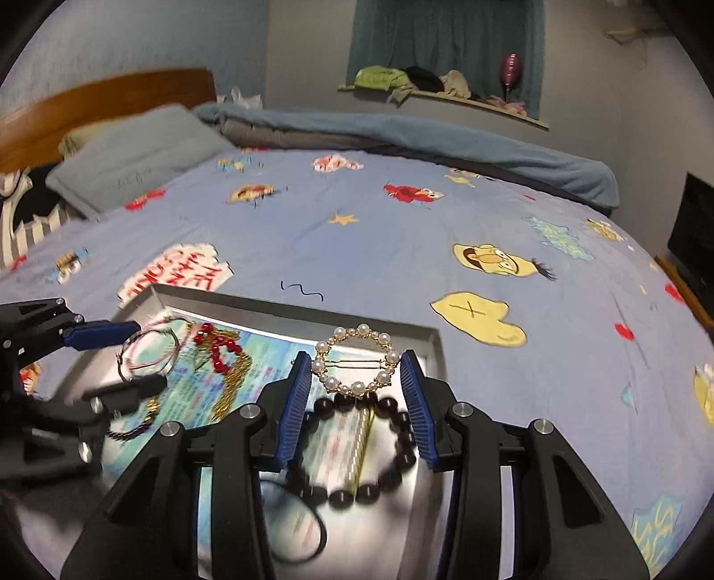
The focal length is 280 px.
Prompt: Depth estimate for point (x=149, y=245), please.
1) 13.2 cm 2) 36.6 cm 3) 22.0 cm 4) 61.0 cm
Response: 2) 36.6 cm

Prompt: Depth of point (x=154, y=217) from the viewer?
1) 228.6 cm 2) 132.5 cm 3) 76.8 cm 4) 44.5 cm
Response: 4) 44.5 cm

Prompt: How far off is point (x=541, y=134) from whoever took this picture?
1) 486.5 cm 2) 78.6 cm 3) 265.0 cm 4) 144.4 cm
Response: 4) 144.4 cm

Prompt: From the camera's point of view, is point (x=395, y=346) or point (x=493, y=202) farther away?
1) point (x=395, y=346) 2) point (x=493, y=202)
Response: 2) point (x=493, y=202)

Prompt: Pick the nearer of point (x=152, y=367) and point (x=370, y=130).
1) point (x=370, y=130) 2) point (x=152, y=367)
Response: 2) point (x=152, y=367)

